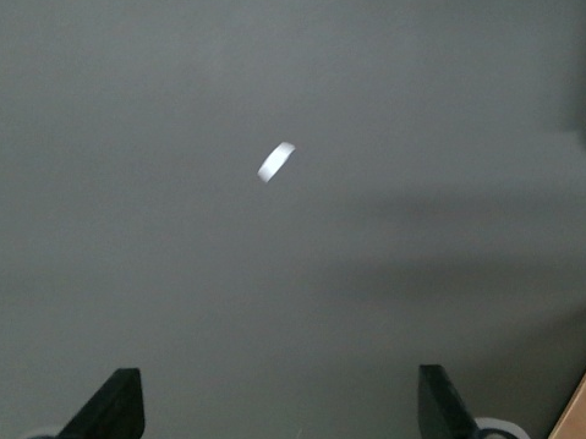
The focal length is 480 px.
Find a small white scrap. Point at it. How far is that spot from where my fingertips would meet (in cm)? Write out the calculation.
Where the fingertips would meet: pixel (276, 369), depth ≈ 16.3 cm
Small white scrap: pixel (274, 160), depth ≈ 54.2 cm
Ahead = object depth − fingertip depth = 54.2 − 16.3 = 37.9 cm
Right of the fingertips ≈ -3.0 cm
Down from the fingertips ≈ -11.8 cm
Straight-line distance = √(ahead² + right² + down²) = √(37.9² + (-3.0)² + (-11.8)²) = 39.8 cm
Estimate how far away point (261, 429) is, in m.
0.648
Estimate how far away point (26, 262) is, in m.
0.600
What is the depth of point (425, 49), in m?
0.499
